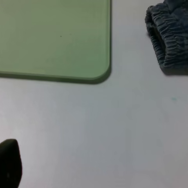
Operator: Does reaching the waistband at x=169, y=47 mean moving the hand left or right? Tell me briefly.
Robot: Relative to my fingers, the waistband at x=169, y=47 is on my right.
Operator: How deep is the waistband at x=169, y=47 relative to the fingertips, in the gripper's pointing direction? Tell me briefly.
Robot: To be level with the waistband at x=169, y=47, the gripper must still advance 281 millimetres.
